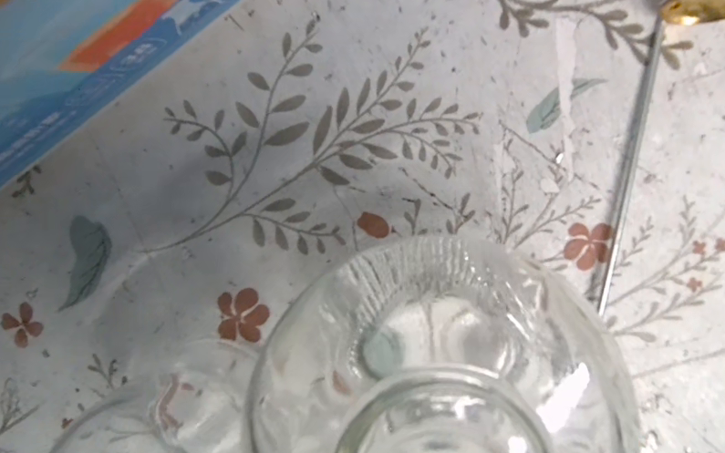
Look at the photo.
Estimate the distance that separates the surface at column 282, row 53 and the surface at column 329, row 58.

Roughly 14 millimeters.

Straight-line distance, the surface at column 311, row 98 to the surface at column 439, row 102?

Roughly 36 millimeters.

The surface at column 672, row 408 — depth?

Roughly 172 millimeters.

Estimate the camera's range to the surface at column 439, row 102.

Roughly 172 millimeters.

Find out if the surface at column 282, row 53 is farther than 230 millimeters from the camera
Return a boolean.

False

